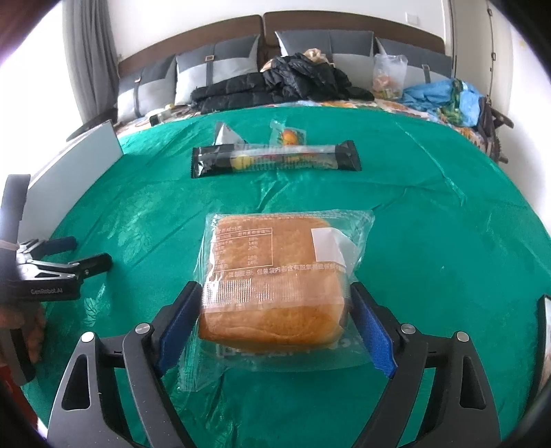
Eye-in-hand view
Out of the spot at (258, 170) and the spot at (396, 74), closest to the camera is the spot at (258, 170).
Out of the spot at (136, 293) and the spot at (177, 312), closest to the camera is the spot at (177, 312).
Out of the spot at (309, 71) and the spot at (290, 348), closest to the camera is the spot at (290, 348).
Relative to the camera, the spot at (351, 372) sits at a depth of 0.10 m.
Measured in 3D, the distance from the spot at (309, 71) to the spot at (177, 312) is 0.93 m.
The Euclidean distance from the spot at (396, 74) to the spot at (290, 348) measures 1.33 m.
The segment joining the spot at (136, 293) and the spot at (258, 170) has a length of 0.19 m.
